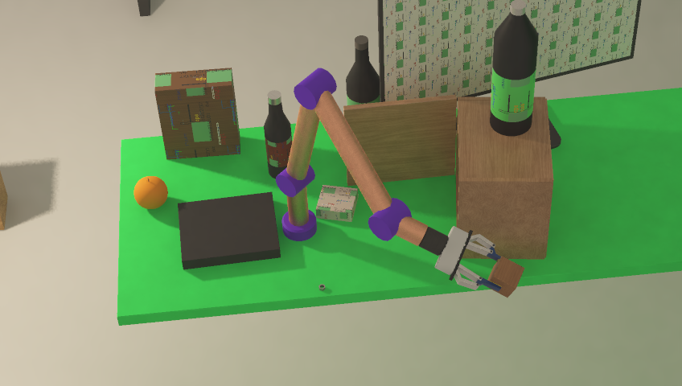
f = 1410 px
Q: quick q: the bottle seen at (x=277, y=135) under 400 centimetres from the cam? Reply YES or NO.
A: YES
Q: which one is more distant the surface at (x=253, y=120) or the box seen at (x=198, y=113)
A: the surface at (x=253, y=120)
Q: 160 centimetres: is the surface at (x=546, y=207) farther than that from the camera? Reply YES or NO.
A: YES
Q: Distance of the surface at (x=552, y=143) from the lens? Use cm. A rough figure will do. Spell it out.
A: three hundred twenty-four centimetres
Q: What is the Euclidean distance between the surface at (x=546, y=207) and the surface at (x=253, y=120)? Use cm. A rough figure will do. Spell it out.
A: one hundred seventy-one centimetres
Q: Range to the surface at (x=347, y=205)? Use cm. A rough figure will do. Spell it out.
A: three hundred ten centimetres
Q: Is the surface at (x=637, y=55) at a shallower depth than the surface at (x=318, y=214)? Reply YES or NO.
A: NO
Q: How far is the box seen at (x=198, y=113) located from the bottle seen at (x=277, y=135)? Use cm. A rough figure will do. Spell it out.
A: twenty centimetres
